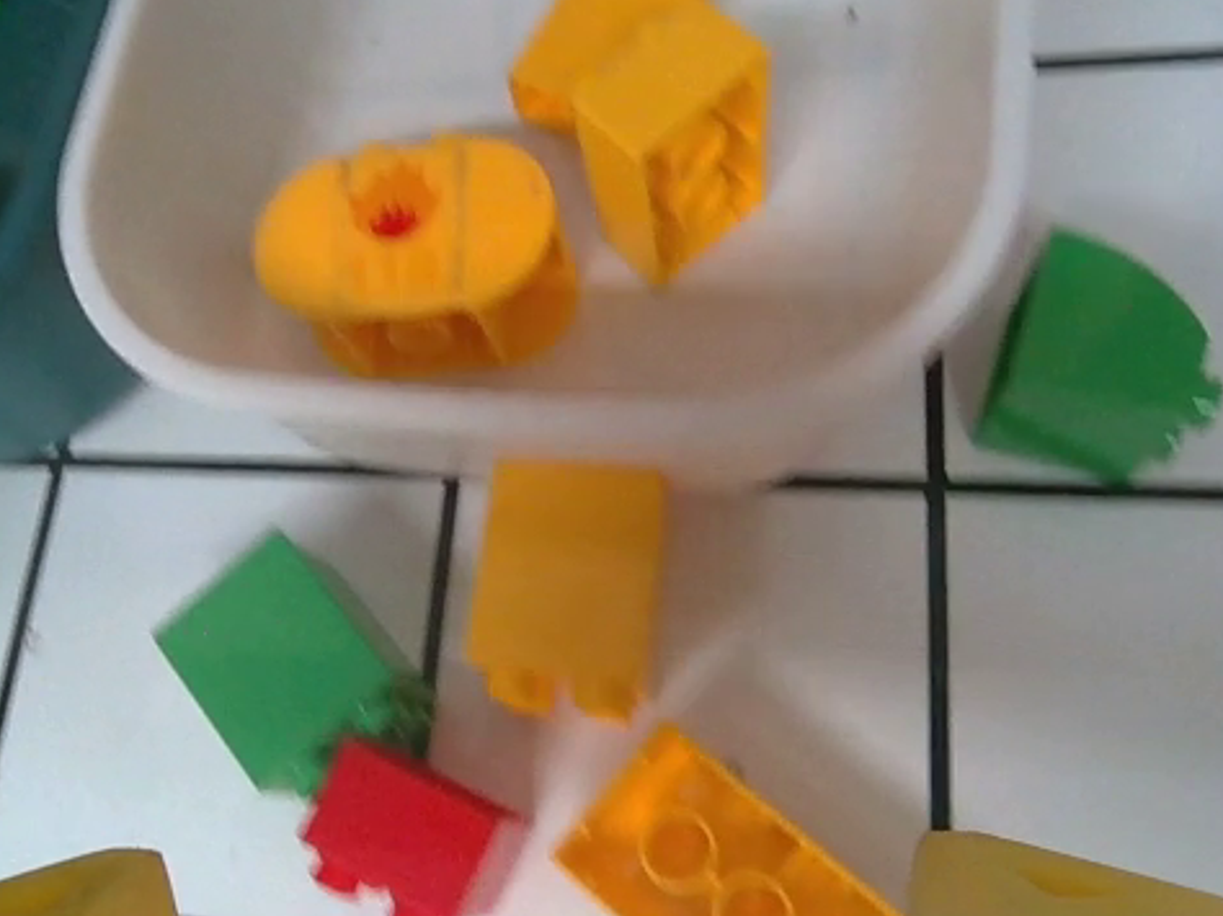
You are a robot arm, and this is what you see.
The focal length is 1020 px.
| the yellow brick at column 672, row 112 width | 43 millimetres |
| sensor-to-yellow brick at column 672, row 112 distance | 183 millimetres |
